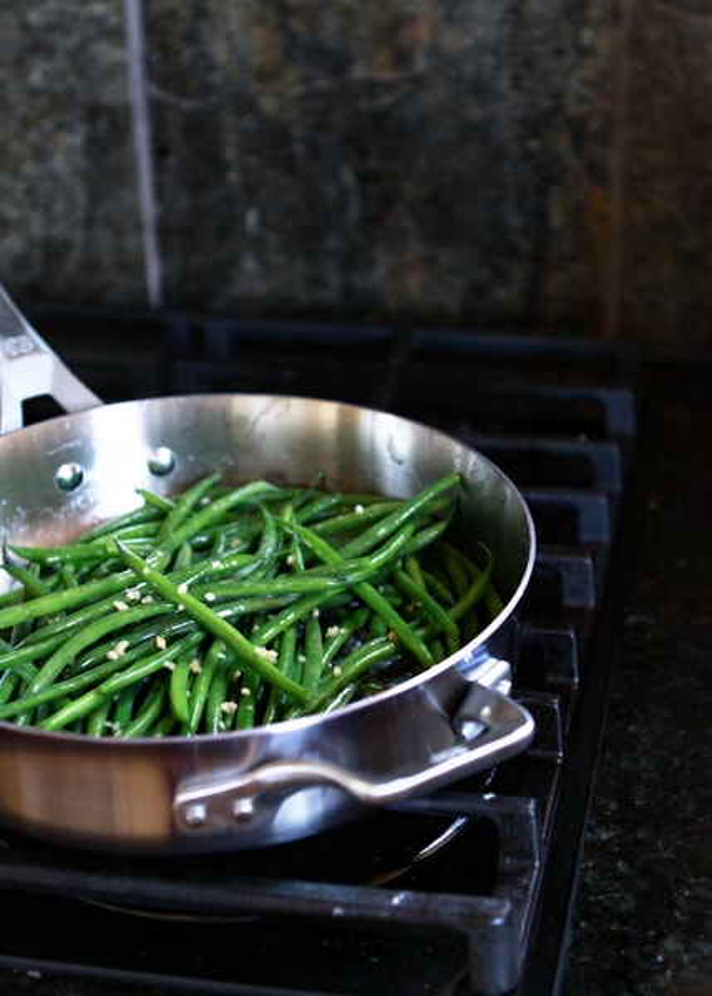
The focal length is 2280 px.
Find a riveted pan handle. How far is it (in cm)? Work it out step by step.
Location: (465, 756)
Opposite edges: (176, 815), (531, 726)
Span in the image = sqrt((531 - 176)**2 + (815 - 726)**2) = 366 px
True span ~ 13.2 cm
Depth = focal length * true span / span in the image = 2280 * 13.2 / 366 = 82.2 cm
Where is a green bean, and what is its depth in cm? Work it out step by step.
Location: (213, 624)
Opposite edges: (118, 546), (306, 699)
Span in the image = sqrt((306 - 118)**2 + (699 - 546)**2) = 242 px
True span ~ 9.9 cm
Depth = focal length * true span / span in the image = 2280 * 9.9 / 242 = 93.3 cm
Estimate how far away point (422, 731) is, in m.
0.845
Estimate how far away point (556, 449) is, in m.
1.143
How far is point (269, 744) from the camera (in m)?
0.816
